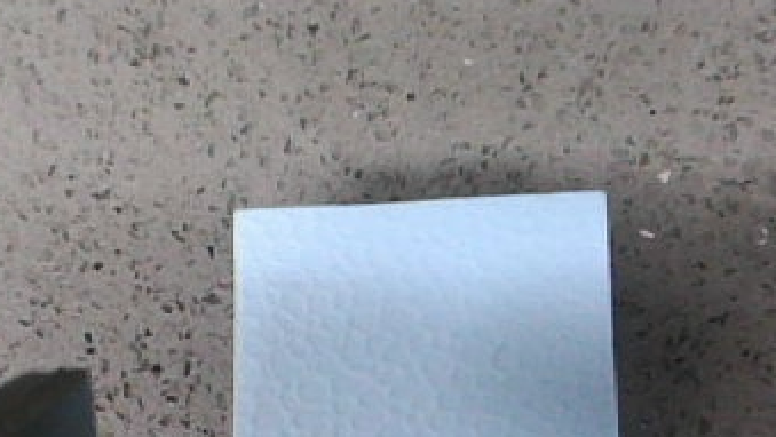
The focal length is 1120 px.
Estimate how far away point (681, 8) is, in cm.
24.9
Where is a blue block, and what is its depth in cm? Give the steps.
Pixel: (429, 426)
Opposite edges: (237, 396), (615, 388)
Span in pixels = √((615 − 237)² + (396 − 388)²) = 378 px
True span ≈ 5.9 cm
Distance from the camera = focal length × true span / span in pixels = 1120 × 5.9 / 378 = 17.5 cm
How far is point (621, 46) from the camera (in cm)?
24.8
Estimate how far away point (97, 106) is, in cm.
25.2
